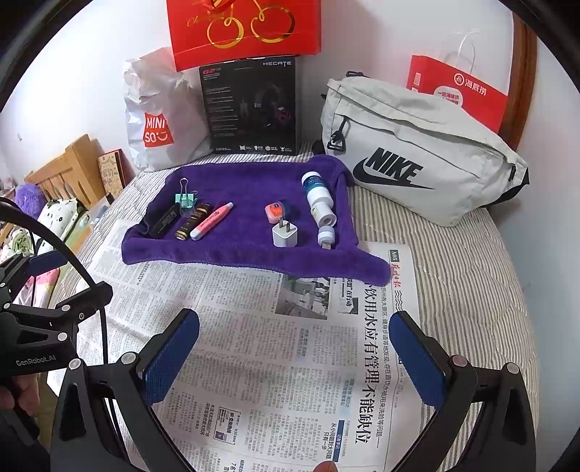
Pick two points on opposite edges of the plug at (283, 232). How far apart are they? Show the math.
Actual size: about 3.2 cm
Endpoints: (272, 232), (297, 232)
Size in the image = 297 - 272 = 25 px
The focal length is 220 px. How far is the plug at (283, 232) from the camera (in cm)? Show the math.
Distance from the camera = focal length * actual size / size in the image = 220 * 3.2 / 25 = 28.2 cm
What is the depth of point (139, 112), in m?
0.352
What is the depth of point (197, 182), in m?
0.404
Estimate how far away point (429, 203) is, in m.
0.319
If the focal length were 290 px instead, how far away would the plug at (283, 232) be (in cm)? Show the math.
Distance from the camera = focal length * actual size / size in the image = 290 * 3.2 / 25 = 37.1 cm
